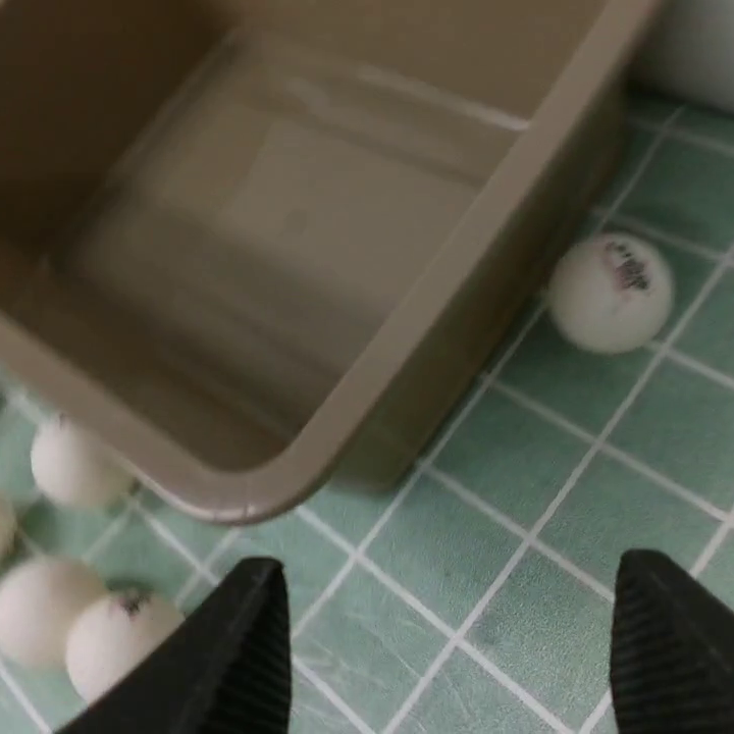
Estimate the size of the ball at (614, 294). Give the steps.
Physical size: about 3.8 cm
Opposite edges: (547, 294), (672, 294)
Apparent size = 672 - 547 = 125 px
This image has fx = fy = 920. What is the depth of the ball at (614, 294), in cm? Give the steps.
Distance = focal length * physical size / apparent size = 920 * 3.8 / 125 = 28.0 cm
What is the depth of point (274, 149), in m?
0.407
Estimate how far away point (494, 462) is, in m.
0.308
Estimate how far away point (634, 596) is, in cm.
10.3
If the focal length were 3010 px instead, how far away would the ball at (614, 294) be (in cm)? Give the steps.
Distance = focal length * physical size / apparent size = 3010 * 3.8 / 125 = 91.5 cm
